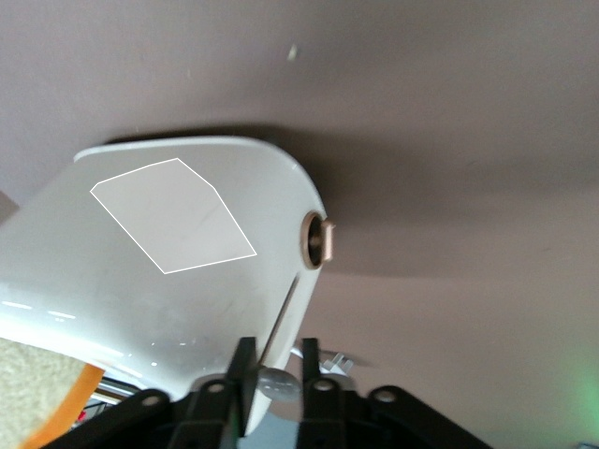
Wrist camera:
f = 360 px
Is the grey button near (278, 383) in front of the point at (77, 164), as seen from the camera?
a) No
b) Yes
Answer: b
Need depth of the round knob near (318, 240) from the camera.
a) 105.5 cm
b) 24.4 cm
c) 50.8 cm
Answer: b
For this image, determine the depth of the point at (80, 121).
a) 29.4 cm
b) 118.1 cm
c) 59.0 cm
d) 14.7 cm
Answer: a
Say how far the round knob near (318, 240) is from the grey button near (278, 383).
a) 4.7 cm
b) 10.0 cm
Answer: b
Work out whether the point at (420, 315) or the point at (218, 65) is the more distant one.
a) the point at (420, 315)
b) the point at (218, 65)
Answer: a
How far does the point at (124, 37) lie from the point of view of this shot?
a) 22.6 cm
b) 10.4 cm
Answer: a
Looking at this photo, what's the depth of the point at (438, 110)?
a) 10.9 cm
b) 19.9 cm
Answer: b
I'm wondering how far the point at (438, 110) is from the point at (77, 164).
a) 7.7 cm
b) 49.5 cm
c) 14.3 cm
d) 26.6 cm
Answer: d
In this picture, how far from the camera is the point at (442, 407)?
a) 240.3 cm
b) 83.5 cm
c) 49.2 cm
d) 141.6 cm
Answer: c
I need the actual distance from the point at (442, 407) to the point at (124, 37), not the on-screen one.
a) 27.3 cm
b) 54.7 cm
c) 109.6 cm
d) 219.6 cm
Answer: b
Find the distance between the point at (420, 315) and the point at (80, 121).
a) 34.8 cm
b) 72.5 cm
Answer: a
